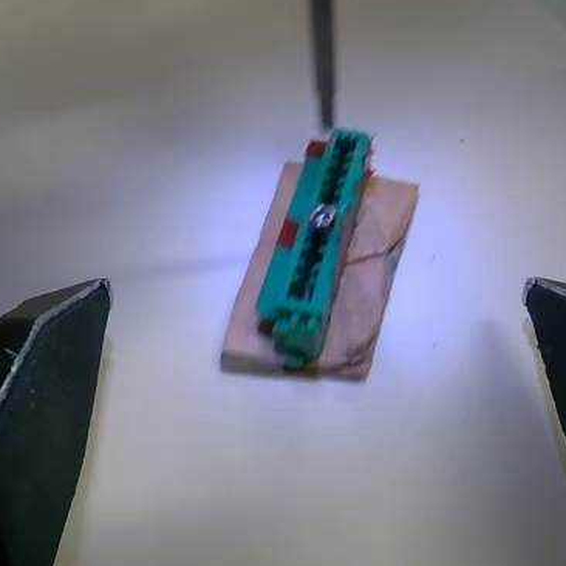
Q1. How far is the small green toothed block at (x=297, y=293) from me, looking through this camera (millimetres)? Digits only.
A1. 105

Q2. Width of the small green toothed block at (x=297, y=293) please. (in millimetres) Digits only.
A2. 12

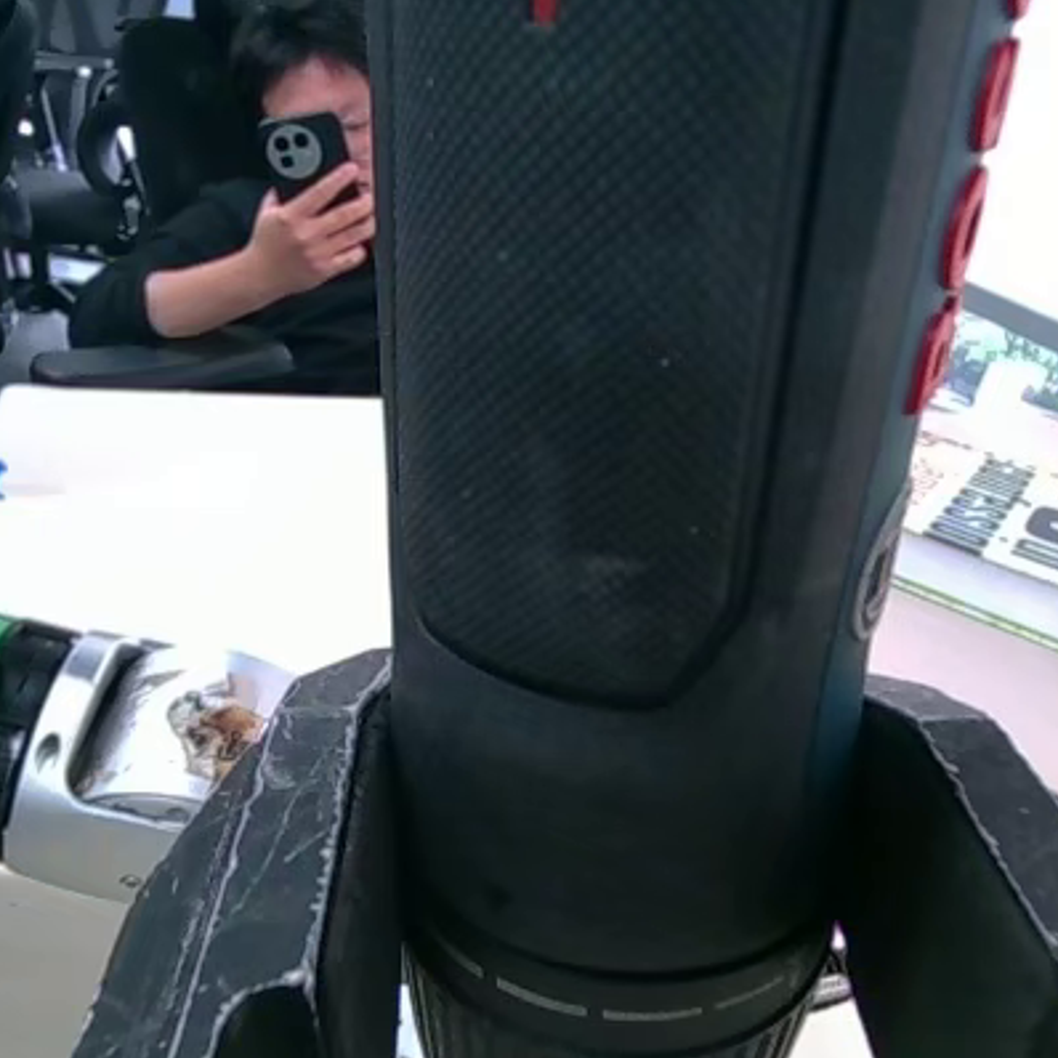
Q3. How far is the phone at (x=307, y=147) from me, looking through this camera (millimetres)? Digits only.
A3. 887

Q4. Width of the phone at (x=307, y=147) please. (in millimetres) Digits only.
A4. 68

